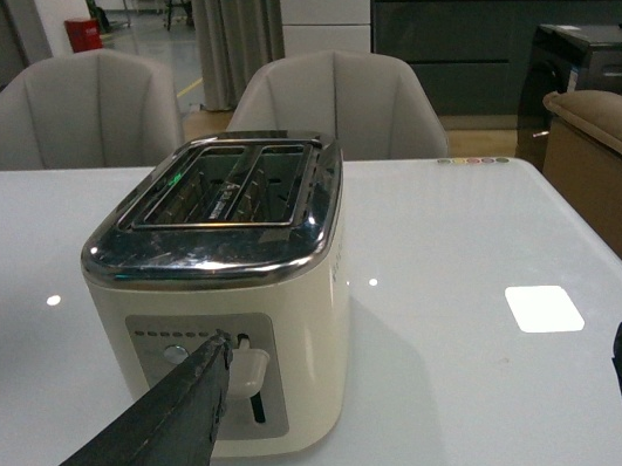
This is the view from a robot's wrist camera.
Q1. Looking at the image, how far left or right of the fingertips is the toaster near <224, 296>? No need to be exact.
A1. Left 9 centimeters

Q2. How far does the arm still need to advance before the fingertips are even with the toaster near <224, 296>? No need to be exact.
A2. About 13 centimeters

